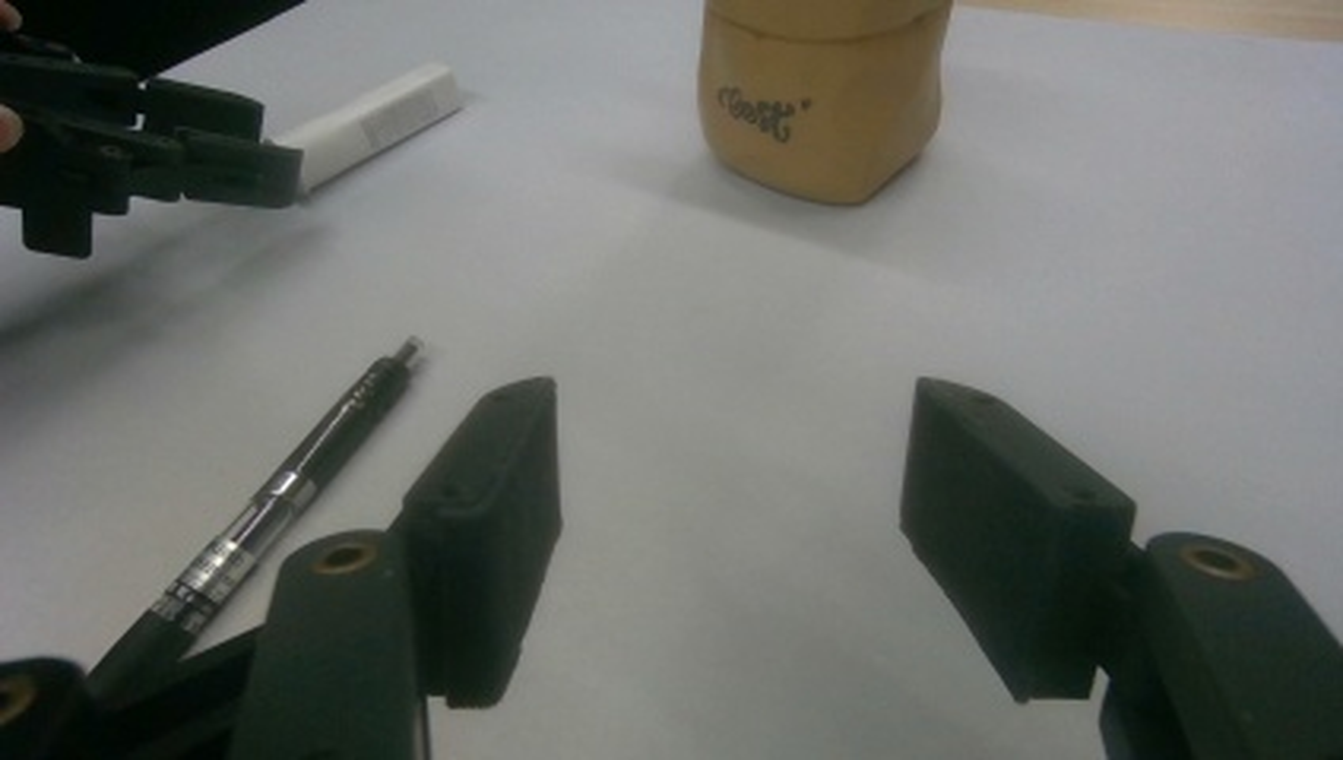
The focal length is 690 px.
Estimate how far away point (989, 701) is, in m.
0.131
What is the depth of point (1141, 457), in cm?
16.1
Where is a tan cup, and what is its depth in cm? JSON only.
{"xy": [818, 68], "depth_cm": 20.5}
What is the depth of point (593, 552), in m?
0.165
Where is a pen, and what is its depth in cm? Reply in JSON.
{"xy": [156, 641], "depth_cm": 15.5}
